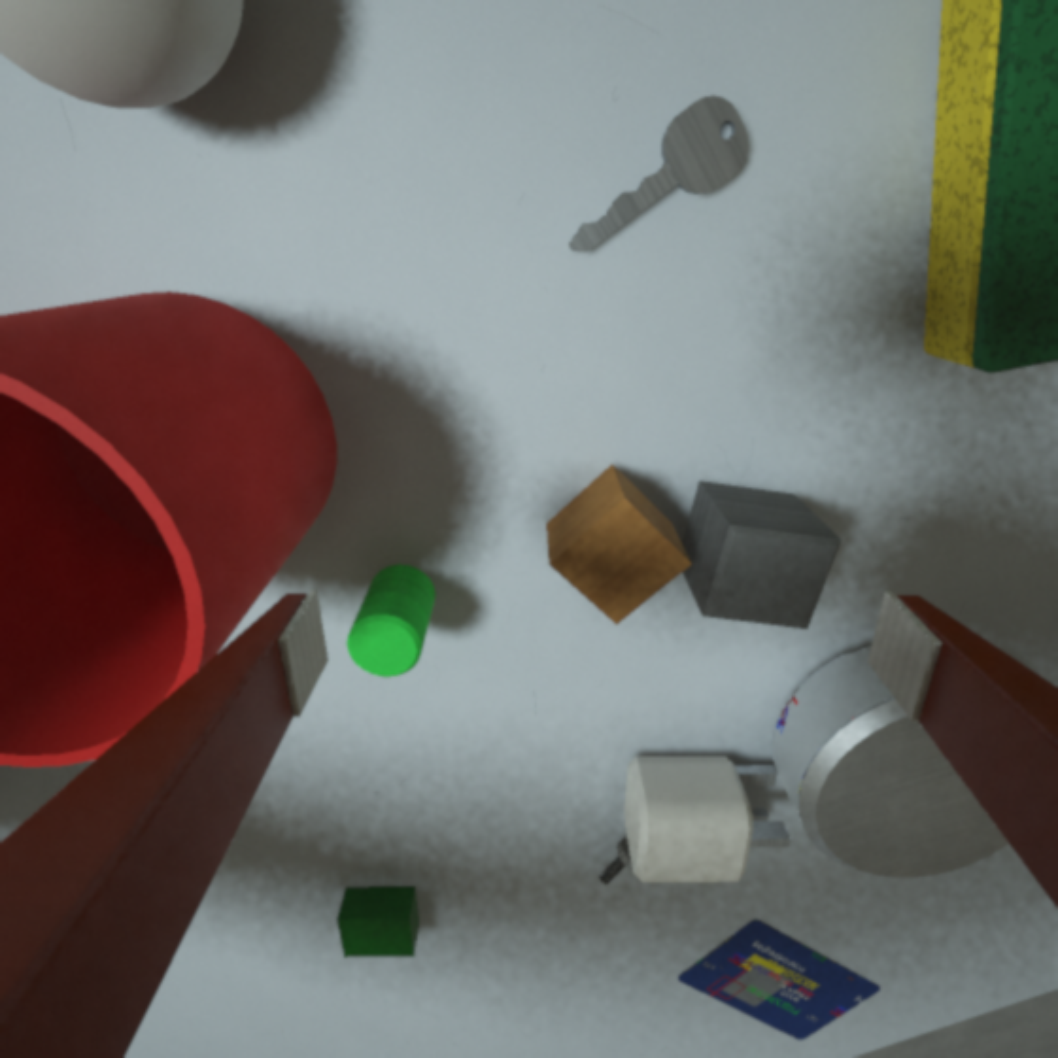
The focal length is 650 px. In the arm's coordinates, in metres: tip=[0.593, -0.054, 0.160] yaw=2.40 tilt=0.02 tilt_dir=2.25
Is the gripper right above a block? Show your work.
Block: at (614, 546)
Spot straight below the gripper: (567, 461)
Error right in the image ≈ 0.013 m
Error up in the image ≈ -0.015 m
Image right, in the arm's axes = (cos(yaw), sin(yaw)) = (cos(2.40), sin(2.40)) = (-0.737, 0.675)
Image up, in the arm's axes = (-sin(yaw), cos(yaw)) = (-0.675, -0.737)
Move = error right × image right + error up × image up = 0.013 × (-0.737, 0.675) + (-0.015) × (-0.675, -0.737) = (0.001, 0.020) m
Target = tip + move = (0.593, -0.054) + (0.001, 0.020) = (0.594, -0.034) m
Distance to move = √(0.001² + 0.020²) = 0.02002 m
Lined up (within 0.02 m)? 0.02002 ≥ 0.02, so no
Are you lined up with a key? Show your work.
Key: at (682, 165)
Spot straight below the gripper: (567, 461)
Error right in the image ≈ 0.028 m
Error up in the image ≈ 0.081 m
Image right, in the arm's axes = (cos(yaw), sin(yaw)) = (cos(2.40), sin(2.40)) = (-0.737, 0.675)
Image up, in the arm's axes = (-sin(yaw), cos(yaw)) = (-0.675, -0.737)
Move = error right × image right + error up × image up = 0.028 × (-0.737, 0.675) + 0.081 × (-0.675, -0.737) = (-0.075, -0.041) m
Target = tip + move = (0.593, -0.054) + (-0.075, -0.041) = (0.518, -0.095) m
Distance to move = √((-0.075)² + (-0.041)²) = 0.085 m
Lined up (within 0.02 m)? 0.085 ≥ 0.02, so no
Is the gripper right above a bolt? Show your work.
Bolt: at (616, 862)
Spot straight below the gripper: (567, 461)
Error right in the image ≈ 0.024 m
Error up in the image ≈ -0.171 m
Image right, in the arm's axes = (cos(yaw), sin(yaw)) = (cos(2.40), sin(2.40)) = (-0.737, 0.675)
Image up, in the arm's axes = (-sin(yaw), cos(yaw)) = (-0.675, -0.737)
Move = error right × image right + error up × image up = 0.024 × (-0.737, 0.675) + (-0.171) × (-0.675, -0.737) = (0.098, 0.142) m
Target = tip + move = (0.593, -0.054) + (0.098, 0.142) = (0.691, 0.088) m
Distance to move = √(0.098² + 0.142²) = 0.173 m
Lined up (within 0.02 m)? 0.173 ≥ 0.02, so no
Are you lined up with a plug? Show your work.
Plug: at (696, 819)
Spot straight below the gripper: (567, 461)
Error right in the image ≈ 0.045 m
Error up in the image ≈ -0.119 m
Image right, in the arm's axes = (cos(yaw), sin(yaw)) = (cos(2.40), sin(2.40)) = (-0.737, 0.675)
Image up, in the arm's axes = (-sin(yaw), cos(yaw)) = (-0.675, -0.737)
Move = error right × image right + error up × image up = 0.045 × (-0.737, 0.675) + (-0.119) × (-0.675, -0.737) = (0.047, 0.118) m
Target = tip + move = (0.593, -0.054) + (0.047, 0.118) = (0.640, 0.064) m
Distance to move = √(0.047² + 0.118²) = 0.127 m
Lined up (within 0.02 m)? 0.127 ≥ 0.02, so no
